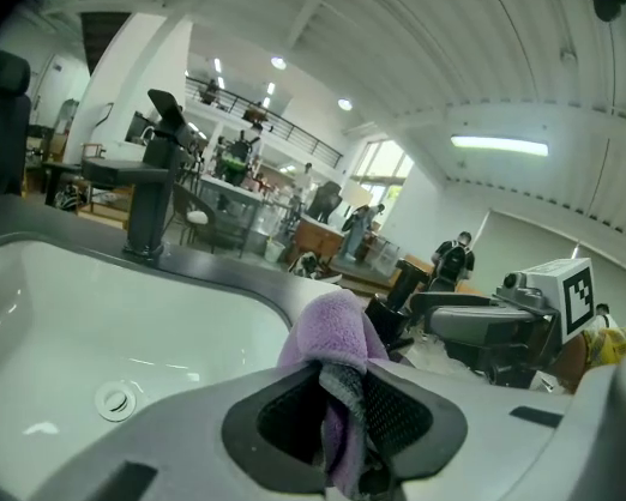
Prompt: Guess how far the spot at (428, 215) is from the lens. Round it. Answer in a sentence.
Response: In camera coordinates, the spot at (428, 215) has a depth of 370 centimeters.

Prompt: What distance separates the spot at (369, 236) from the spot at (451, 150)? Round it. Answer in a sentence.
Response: The 3D distance between the spot at (369, 236) and the spot at (451, 150) comes to 261 centimeters.

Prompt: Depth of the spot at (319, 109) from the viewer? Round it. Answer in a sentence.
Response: Along the camera's viewing axis, the spot at (319, 109) is 631 centimeters out.

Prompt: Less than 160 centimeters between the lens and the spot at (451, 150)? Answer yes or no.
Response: No

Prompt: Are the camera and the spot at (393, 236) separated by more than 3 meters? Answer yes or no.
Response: Yes

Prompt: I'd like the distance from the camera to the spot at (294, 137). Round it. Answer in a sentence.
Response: The range from the camera to the spot at (294, 137) is 669 centimeters.

